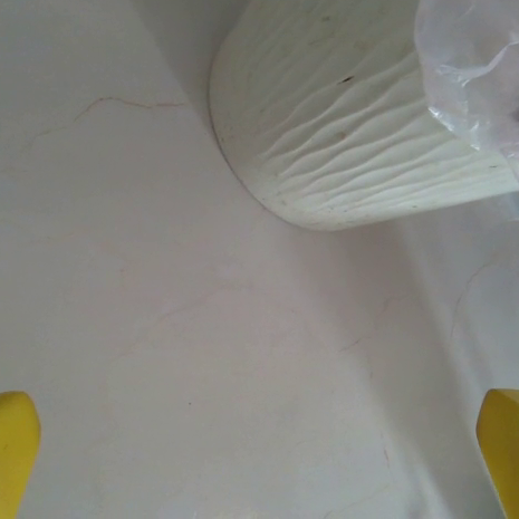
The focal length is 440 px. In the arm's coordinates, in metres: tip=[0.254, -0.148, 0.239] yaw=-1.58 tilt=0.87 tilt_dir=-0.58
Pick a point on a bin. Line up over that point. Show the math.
Bin: at (339, 128)
Going straight down, the gripper lands at: (65, 382)
Offset right in the picture ≈ 0.119 m
Offset up in the picture ≈ 0.146 m
Picture right, in the arm's axes = (cos(yaw), sin(yaw)) = (cos(-1.58), sin(-1.58)) = (-0.009, -1.000)
Picture up, in the arm's axes = (-sin(yaw), cos(yaw)) = (1.000, -0.009)
Move = offset right · picture right + offset up · picture up = 0.119 · (-0.009, -1.000) + 0.146 · (1.000, -0.009) = (0.145, -0.120) m
Goal = tip + move = (0.254, -0.148) + (0.145, -0.120) = (0.399, -0.268) m
Length of the move = √(0.145² + (-0.120)²) = 0.188 m
Lined up already (within 0.02 m)? 0.188 ≥ 0.02, so no
